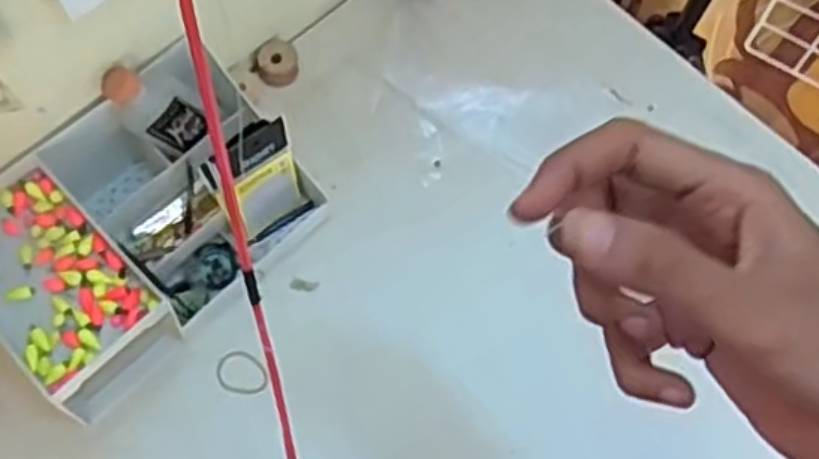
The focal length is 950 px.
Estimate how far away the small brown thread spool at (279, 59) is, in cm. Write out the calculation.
Edge pixels: (276, 36), (276, 87)
True size ≈ 4.1 cm
Apparent size = 87 − 36 = 51 px
Depth = focal length × true size / apparent size = 950 × 4.1 / 51 = 76.4 cm
